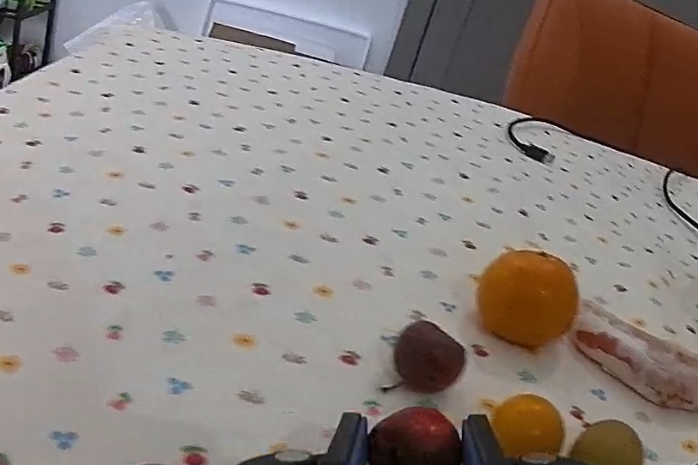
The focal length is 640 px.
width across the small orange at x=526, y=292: 44mm
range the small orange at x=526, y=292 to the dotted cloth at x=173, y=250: 144mm
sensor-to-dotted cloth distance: 245mm
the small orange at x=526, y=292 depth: 255mm
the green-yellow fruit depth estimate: 194mm
